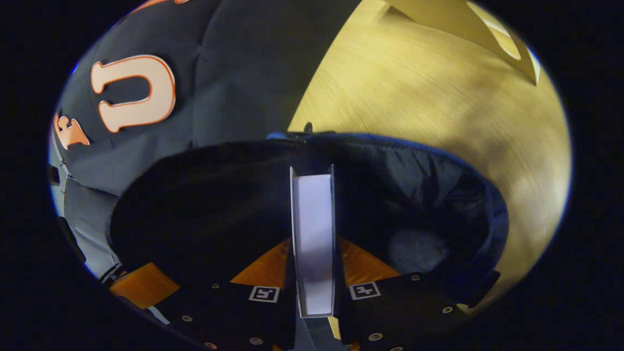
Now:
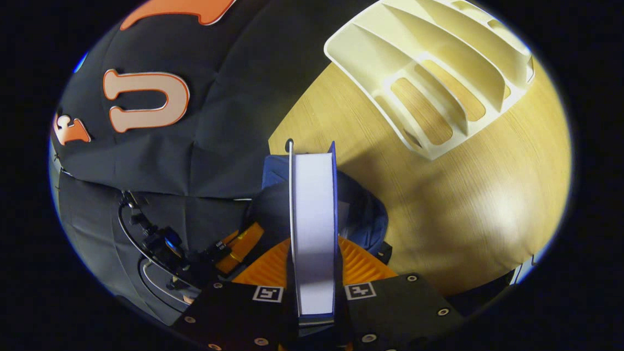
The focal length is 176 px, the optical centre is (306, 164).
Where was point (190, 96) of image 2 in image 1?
[175, 80]
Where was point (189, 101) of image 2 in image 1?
[175, 87]
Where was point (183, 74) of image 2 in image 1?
[162, 54]
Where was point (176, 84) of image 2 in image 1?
[157, 67]
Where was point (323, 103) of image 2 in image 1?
[344, 64]
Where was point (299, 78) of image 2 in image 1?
[307, 44]
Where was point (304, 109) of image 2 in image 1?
[322, 81]
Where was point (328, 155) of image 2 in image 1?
moved
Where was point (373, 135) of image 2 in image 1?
[430, 74]
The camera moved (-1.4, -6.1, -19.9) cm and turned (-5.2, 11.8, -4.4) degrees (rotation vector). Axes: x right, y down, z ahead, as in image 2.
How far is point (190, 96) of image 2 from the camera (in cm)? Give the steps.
In image 1: (175, 80)
Lens distortion: too large to triangulate
Depth by eye ≈ 40.5 cm
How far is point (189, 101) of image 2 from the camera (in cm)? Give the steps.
In image 1: (175, 87)
Lens distortion: too large to triangulate
Depth by eye ≈ 42.3 cm
